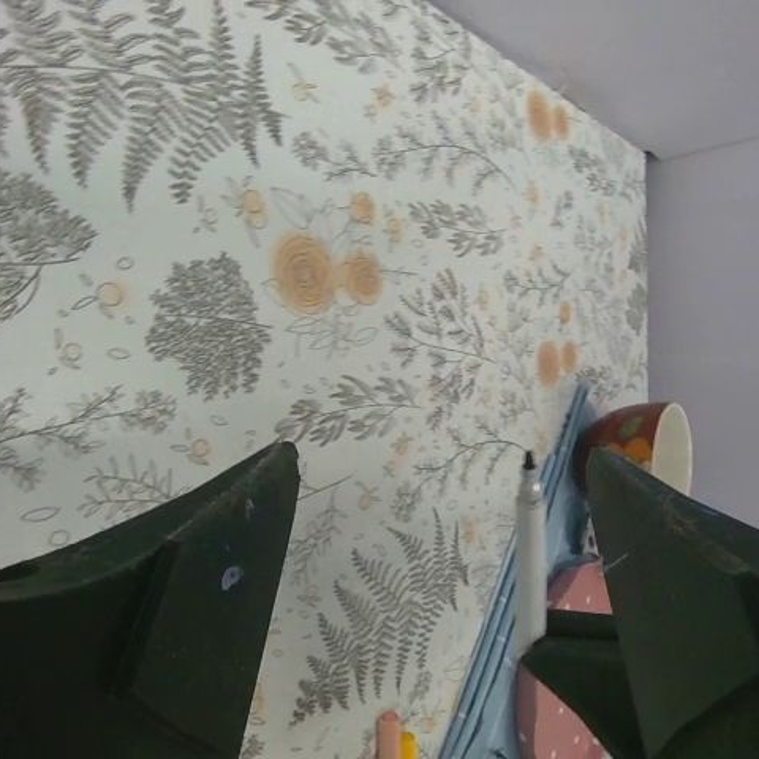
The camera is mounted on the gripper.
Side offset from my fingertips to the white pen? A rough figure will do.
26 mm to the right, roughly.
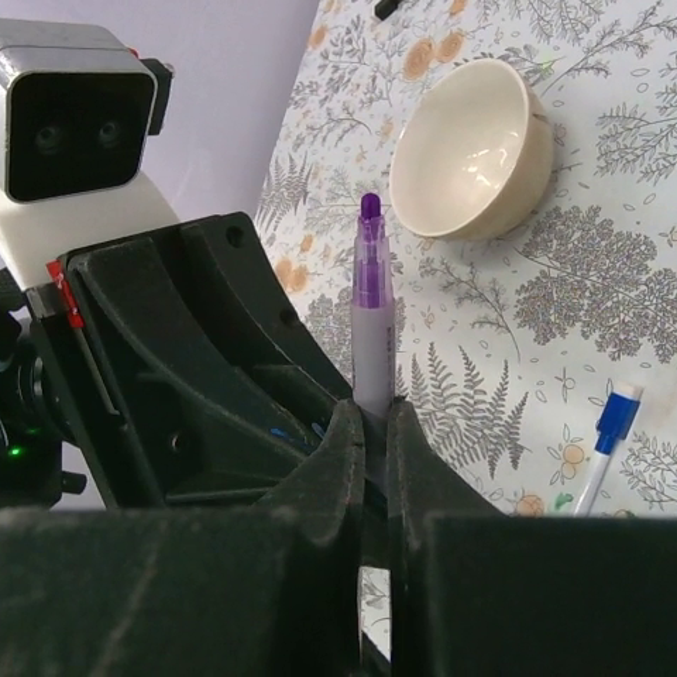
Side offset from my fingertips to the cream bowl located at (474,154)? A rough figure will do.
64 mm to the right, roughly.
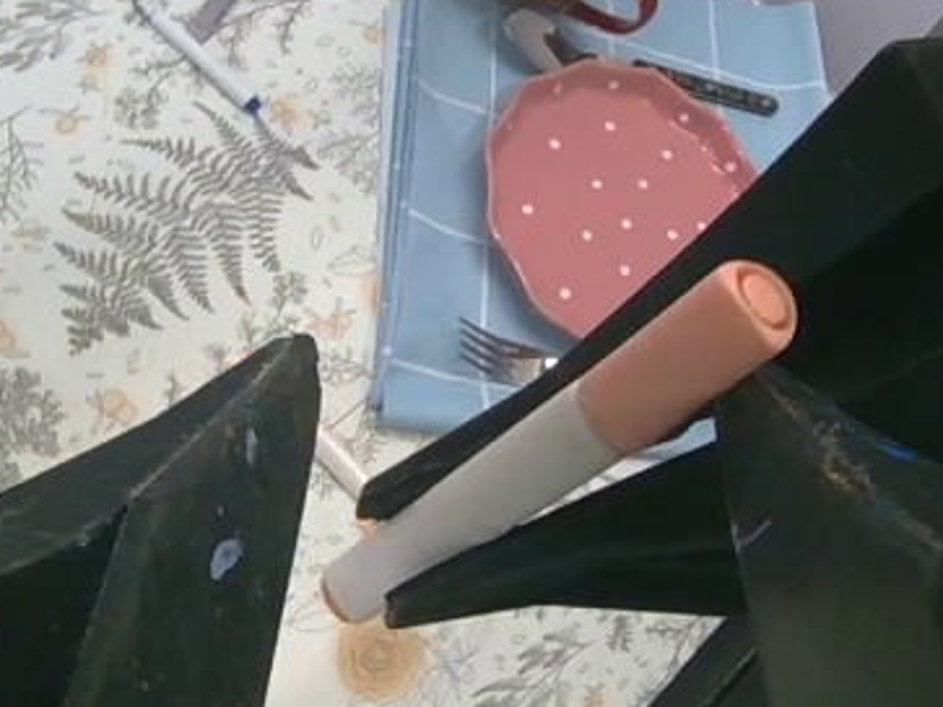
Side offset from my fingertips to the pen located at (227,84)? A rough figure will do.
156 mm to the left, roughly.
